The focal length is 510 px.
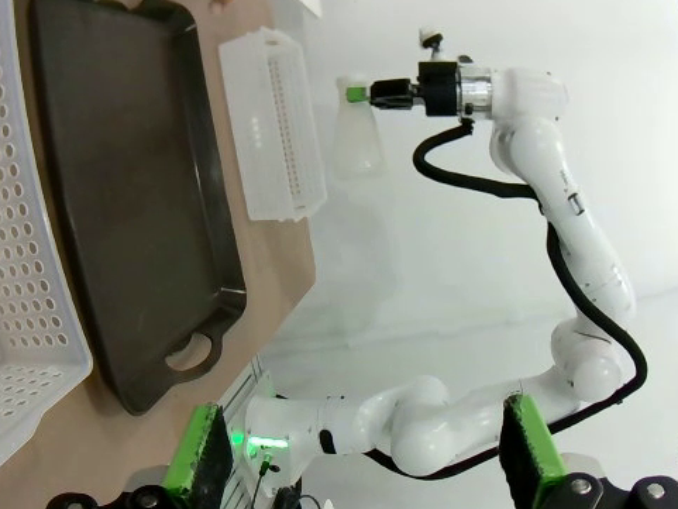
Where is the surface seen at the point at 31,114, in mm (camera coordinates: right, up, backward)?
(-240, 109, -339)

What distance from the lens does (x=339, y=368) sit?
186.6cm

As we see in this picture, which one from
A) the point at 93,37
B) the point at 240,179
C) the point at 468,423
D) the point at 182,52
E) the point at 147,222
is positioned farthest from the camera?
the point at 468,423

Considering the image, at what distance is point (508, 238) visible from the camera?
1636 mm

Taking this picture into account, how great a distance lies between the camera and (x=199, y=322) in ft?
1.881

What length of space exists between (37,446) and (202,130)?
0.409 m

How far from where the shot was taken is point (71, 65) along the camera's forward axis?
1.264 ft

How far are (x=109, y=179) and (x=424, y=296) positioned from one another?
4.675 ft

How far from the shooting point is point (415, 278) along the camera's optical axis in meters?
1.736

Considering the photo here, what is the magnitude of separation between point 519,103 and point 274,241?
0.451 metres

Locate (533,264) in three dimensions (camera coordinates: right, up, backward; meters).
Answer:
(0.654, -0.033, -1.637)

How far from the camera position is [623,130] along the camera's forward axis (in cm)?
143.9

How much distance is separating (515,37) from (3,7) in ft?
5.036

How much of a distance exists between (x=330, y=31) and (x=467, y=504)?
1847 mm

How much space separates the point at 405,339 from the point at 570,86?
3.389 ft

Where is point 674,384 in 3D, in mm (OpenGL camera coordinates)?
(1255, -485, -1584)

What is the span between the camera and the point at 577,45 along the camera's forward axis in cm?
141.0

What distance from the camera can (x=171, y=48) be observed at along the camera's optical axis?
1.837ft

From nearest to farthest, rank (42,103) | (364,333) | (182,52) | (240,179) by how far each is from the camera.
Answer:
1. (42,103)
2. (182,52)
3. (240,179)
4. (364,333)

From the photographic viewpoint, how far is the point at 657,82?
4.481 ft

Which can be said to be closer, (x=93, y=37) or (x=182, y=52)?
(x=93, y=37)

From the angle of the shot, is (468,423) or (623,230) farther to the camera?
(623,230)

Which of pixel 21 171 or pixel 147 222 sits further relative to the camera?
pixel 147 222
